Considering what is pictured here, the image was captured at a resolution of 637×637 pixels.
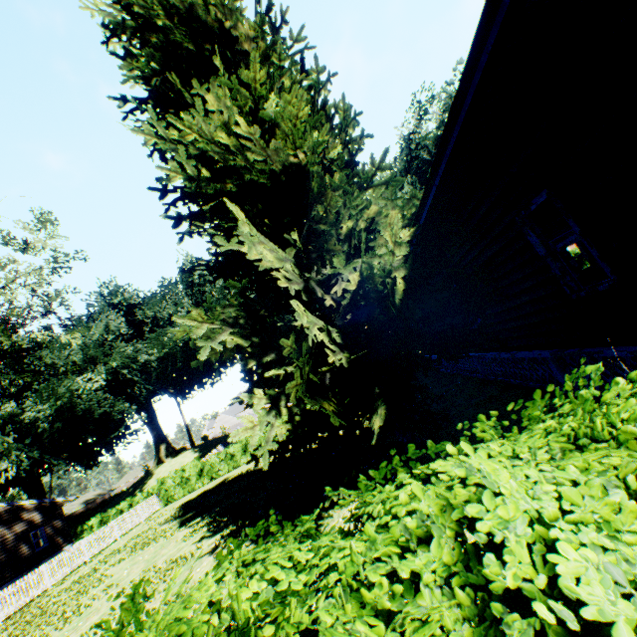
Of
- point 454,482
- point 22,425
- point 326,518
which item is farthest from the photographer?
point 22,425

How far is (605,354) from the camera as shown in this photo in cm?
492

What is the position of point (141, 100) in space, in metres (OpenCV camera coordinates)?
(-6.27, -7.76, 11.31)

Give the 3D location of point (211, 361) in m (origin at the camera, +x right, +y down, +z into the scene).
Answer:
(-2.95, 1.19, 8.78)

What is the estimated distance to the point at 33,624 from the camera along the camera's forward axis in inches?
474

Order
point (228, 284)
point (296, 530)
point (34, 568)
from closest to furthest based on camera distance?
point (296, 530), point (228, 284), point (34, 568)

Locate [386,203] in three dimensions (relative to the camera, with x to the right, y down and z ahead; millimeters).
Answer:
(1614, -2721, 7539)

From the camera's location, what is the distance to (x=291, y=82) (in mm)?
9344

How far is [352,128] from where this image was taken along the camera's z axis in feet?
31.3

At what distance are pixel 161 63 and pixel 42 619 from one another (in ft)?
65.4

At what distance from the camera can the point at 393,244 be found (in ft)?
18.8

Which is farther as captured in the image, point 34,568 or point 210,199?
point 34,568

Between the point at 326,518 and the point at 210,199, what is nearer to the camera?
the point at 326,518

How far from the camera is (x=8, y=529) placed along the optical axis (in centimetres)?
2508

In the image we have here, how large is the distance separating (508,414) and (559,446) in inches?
278

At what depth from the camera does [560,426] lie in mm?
1662

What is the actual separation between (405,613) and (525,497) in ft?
2.05

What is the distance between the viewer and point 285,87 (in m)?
9.34

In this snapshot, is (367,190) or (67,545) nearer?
(367,190)

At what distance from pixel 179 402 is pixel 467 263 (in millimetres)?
59039

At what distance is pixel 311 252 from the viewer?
7.07 meters

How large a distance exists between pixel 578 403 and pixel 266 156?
7738 millimetres

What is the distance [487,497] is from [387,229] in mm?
5150
